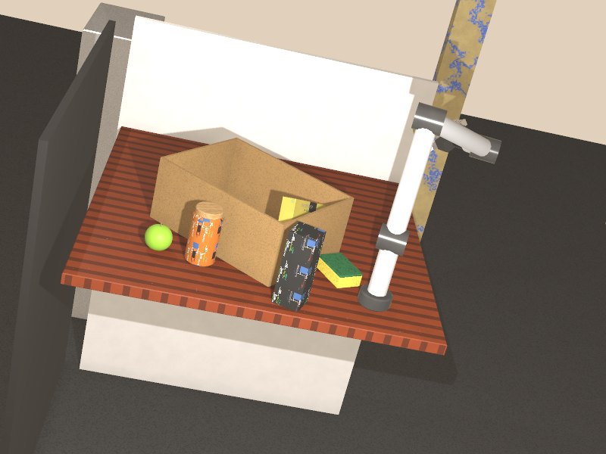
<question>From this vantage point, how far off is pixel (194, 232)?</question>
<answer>7.9 feet</answer>
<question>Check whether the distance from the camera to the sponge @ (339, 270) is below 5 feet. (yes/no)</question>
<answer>No</answer>
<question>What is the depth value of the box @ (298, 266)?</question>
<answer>7.6 feet</answer>
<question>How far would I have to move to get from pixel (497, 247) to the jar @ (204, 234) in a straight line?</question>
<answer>10.1 feet</answer>
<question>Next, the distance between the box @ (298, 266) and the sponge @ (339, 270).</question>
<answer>0.7 feet</answer>
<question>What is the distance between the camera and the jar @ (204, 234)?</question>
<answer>7.8 feet</answer>
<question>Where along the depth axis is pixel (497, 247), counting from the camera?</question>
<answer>17.0 feet</answer>
